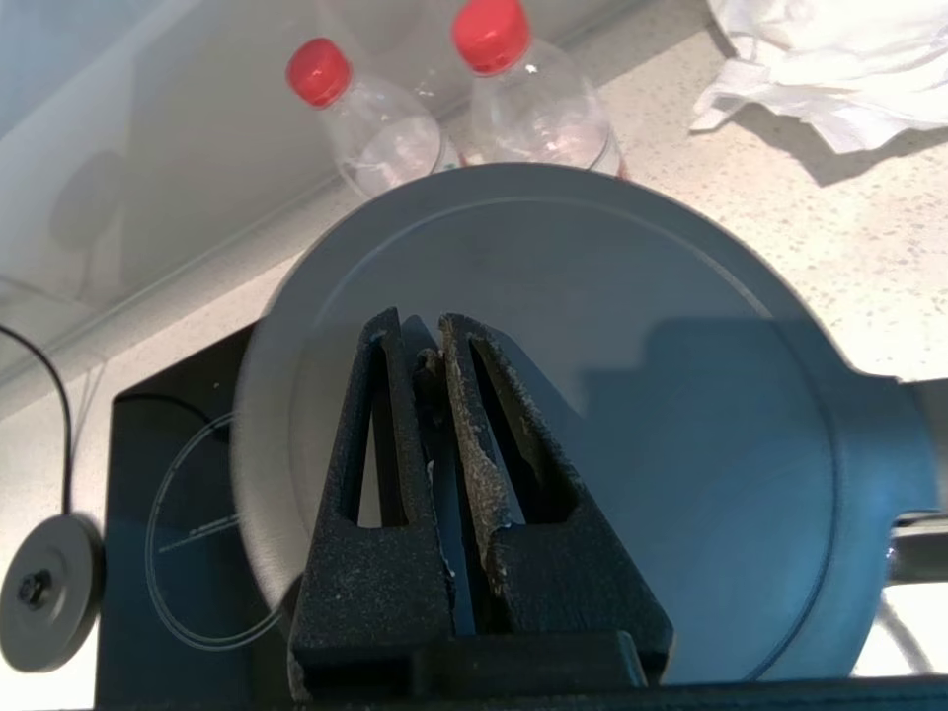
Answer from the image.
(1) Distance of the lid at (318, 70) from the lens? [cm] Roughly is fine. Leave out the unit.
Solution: 32
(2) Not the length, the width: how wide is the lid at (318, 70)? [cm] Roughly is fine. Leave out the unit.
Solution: 3
